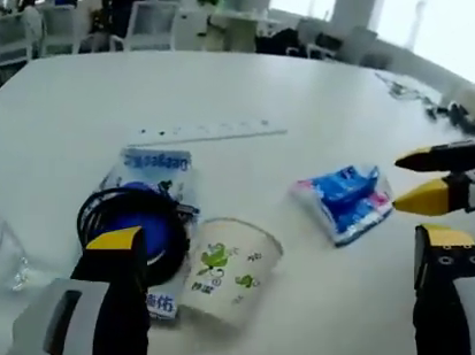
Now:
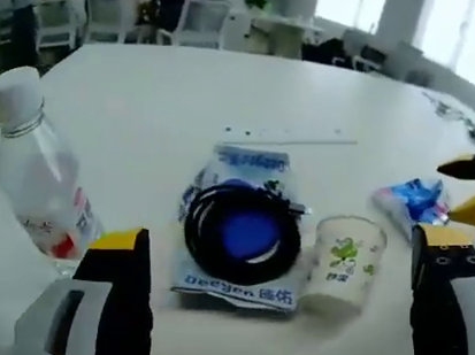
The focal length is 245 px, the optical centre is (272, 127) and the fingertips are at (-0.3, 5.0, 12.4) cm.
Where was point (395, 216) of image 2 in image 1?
[314, 211]
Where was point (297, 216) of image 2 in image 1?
[188, 218]
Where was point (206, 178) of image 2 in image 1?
[109, 183]
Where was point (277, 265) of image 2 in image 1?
[161, 270]
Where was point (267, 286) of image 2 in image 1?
[150, 291]
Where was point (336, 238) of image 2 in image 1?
[208, 243]
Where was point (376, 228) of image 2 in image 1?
[260, 232]
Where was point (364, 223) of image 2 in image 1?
[244, 227]
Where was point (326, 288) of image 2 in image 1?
[190, 299]
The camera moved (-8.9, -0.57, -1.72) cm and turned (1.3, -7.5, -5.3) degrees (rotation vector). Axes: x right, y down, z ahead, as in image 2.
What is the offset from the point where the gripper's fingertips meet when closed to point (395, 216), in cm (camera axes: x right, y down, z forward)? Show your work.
Same point in image 1: (314, 211)
Lens distortion: too large to triangulate
Depth by eye ≈ 28.7 cm
Right of the camera ≈ 16.6 cm
Down from the camera ≈ 12.0 cm
From the fingertips = (right, down, depth) - fingertips = (16.6, 12.0, 28.7) - (-0.3, 5.0, 12.4) = (16.9, 7.0, 16.3) cm
Would the fingertips close on that exact spot? no
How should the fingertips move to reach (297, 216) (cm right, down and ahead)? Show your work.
Same point in image 1: (188, 218)
Lens distortion: too large to triangulate
Depth by eye ≈ 25.1 cm
Right of the camera ≈ 2.7 cm
Down from the camera ≈ 9.6 cm
From the fingertips = (right, down, depth) - fingertips = (2.7, 9.6, 25.1) - (-0.3, 5.0, 12.4) = (3.0, 4.6, 12.7) cm
Would the fingertips close on that exact spot? no
